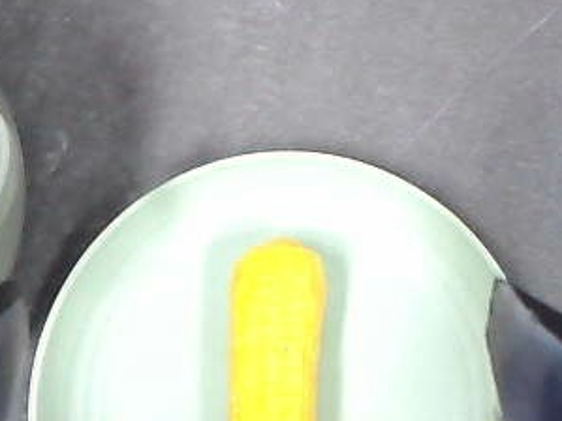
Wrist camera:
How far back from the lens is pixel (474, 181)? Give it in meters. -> ~0.397 m
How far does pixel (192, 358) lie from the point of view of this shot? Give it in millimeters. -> ~368 mm
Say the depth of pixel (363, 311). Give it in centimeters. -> ~37.1 cm
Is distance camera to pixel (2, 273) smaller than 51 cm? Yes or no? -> yes
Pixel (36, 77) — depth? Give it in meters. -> ~0.436 m
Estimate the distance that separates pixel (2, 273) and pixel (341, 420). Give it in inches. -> ~5.9 in
